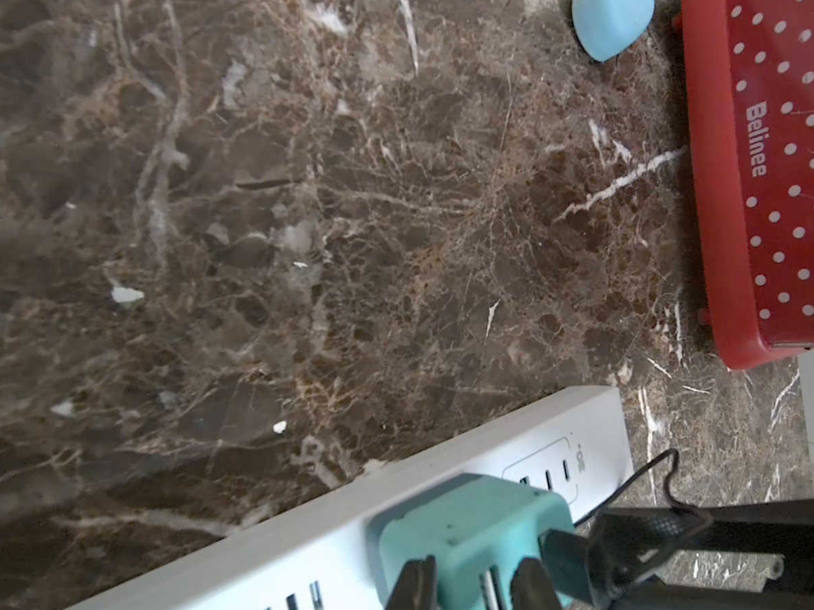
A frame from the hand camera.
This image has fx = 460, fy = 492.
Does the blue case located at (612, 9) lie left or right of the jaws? Right.
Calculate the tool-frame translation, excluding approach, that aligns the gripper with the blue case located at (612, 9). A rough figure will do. Right: 8 centimetres / up: 12 centimetres.
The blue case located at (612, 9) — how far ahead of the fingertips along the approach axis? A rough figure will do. 24 centimetres.
